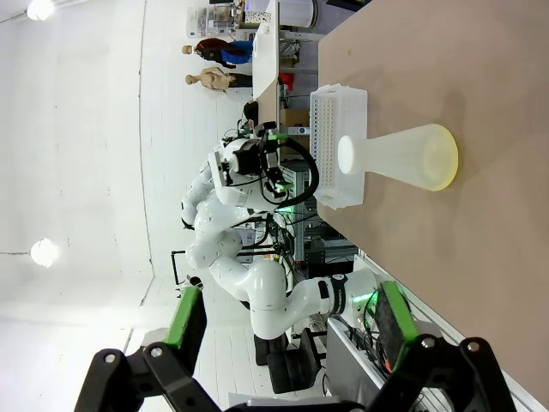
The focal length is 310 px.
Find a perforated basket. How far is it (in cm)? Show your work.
Pixel: (346, 122)
Edges: (337, 208), (339, 84)
Size in the image = √((339 - 337)² + (208 - 84)²) = 124 px
Real size ≈ 28.0 cm
Depth = focal length × real size / size in the image = 310 × 28.0 / 124 = 70.0 cm
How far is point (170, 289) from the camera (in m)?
4.829
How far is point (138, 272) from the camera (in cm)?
509.0
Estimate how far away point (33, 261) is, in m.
4.588
